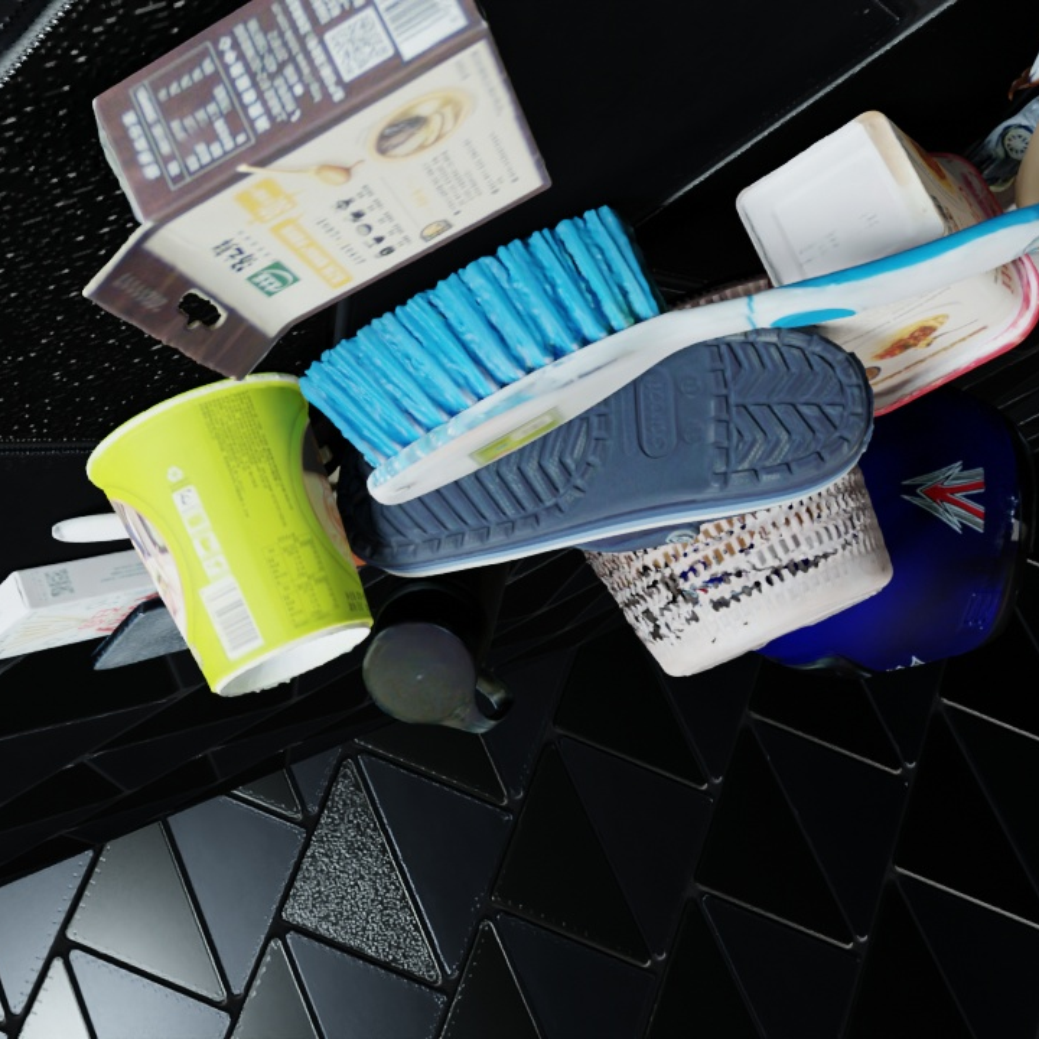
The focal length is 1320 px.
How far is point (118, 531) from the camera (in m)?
0.68
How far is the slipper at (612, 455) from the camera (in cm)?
64.2
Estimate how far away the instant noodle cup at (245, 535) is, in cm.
61.7
